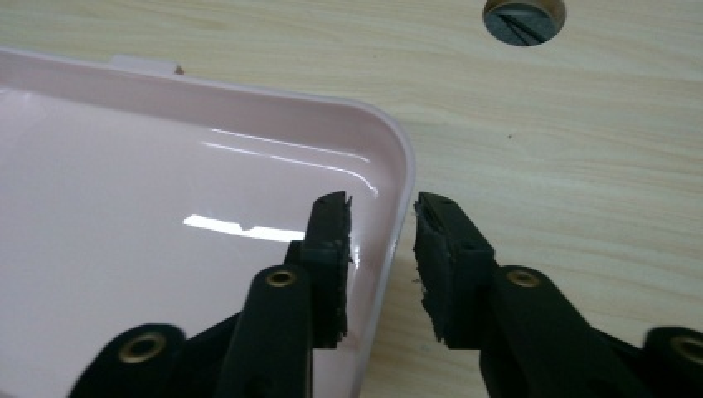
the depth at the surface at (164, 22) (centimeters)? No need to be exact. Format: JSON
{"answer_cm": 28}
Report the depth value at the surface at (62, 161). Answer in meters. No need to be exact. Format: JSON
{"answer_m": 0.22}
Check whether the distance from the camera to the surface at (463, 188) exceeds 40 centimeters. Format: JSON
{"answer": false}
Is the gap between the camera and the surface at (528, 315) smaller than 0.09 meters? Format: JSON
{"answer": true}
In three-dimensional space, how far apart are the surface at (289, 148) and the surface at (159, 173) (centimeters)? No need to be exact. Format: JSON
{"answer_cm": 8}
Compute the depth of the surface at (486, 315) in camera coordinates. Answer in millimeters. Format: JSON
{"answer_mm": 77}
